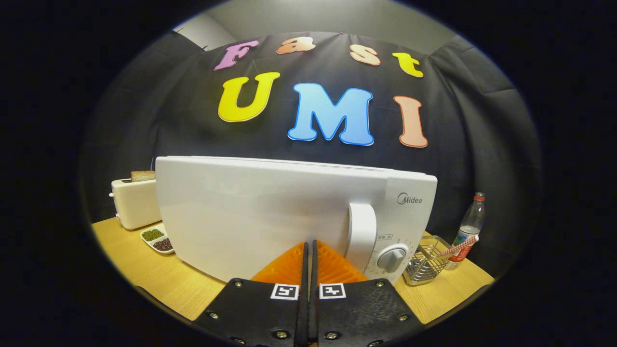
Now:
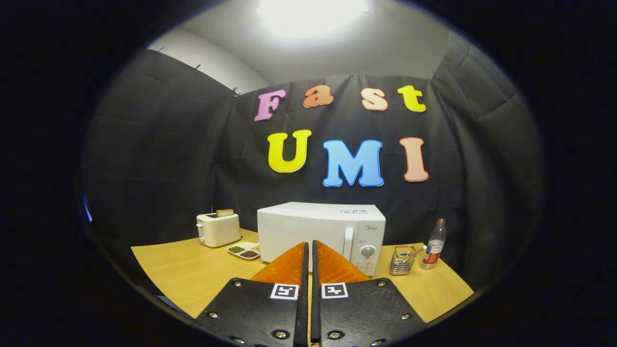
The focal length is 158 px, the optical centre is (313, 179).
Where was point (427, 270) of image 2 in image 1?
[453, 270]
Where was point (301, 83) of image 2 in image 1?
[279, 36]
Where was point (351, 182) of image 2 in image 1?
[328, 136]
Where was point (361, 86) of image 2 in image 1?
[350, 42]
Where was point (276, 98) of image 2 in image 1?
[246, 48]
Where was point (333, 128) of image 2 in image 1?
[310, 74]
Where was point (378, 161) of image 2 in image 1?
[367, 114]
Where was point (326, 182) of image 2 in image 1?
[292, 134]
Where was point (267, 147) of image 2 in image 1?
[221, 94]
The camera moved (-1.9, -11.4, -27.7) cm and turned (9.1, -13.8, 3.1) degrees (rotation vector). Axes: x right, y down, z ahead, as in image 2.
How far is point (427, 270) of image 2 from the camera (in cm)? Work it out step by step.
Match in image 1: (453, 270)
Lens distortion: too large to triangulate
Depth ≈ 34.5 cm
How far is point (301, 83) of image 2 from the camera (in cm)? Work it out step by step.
Match in image 1: (279, 36)
Lens distortion: too large to triangulate
Depth ≈ 106.9 cm
